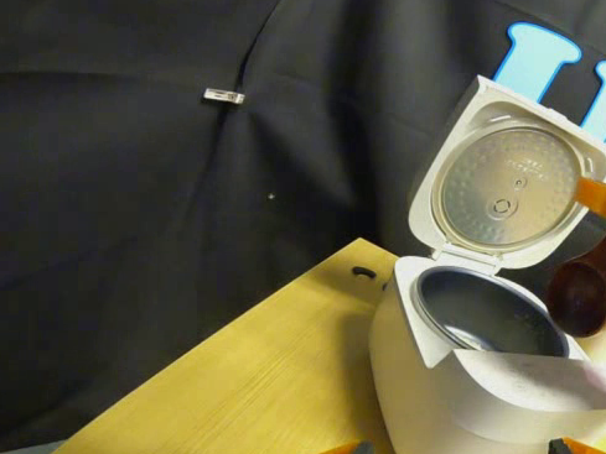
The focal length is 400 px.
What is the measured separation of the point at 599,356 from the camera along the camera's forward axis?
438 millimetres

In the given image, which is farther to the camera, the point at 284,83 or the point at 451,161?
the point at 284,83

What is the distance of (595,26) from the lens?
1.862 feet

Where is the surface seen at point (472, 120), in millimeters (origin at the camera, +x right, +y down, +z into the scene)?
(175, -137, 392)

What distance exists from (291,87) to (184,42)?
0.291 metres

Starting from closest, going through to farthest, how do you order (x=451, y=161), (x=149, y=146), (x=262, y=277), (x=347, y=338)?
(x=451, y=161), (x=347, y=338), (x=149, y=146), (x=262, y=277)

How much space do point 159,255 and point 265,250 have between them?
10.60 inches

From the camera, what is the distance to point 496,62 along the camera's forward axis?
688 millimetres

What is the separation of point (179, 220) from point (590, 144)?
829mm

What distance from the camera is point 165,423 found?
34.0 cm

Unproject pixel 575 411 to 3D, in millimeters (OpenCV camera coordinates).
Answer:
(196, 163, 217)

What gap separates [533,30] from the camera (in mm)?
635

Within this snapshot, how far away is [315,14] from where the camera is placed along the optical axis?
0.792 meters

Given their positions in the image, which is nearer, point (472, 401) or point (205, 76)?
point (472, 401)

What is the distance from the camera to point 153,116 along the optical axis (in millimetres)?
714

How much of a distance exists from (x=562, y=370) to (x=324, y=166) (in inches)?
27.82

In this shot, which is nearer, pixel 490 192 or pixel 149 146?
pixel 490 192

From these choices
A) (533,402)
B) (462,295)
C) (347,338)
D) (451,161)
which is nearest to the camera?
(533,402)

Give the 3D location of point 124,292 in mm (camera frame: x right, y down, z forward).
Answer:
(-426, 148, 840)

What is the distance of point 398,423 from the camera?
0.321 meters

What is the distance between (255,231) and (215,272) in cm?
15.9

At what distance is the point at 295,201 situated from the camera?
92.6 cm

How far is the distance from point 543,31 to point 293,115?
577 mm
